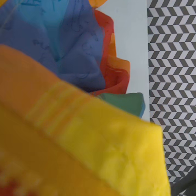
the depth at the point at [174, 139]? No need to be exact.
0.66 metres
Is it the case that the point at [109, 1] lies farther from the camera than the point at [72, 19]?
yes
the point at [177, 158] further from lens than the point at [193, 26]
yes
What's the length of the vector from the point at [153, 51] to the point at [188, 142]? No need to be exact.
0.34 metres
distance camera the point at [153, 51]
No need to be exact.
0.61 metres
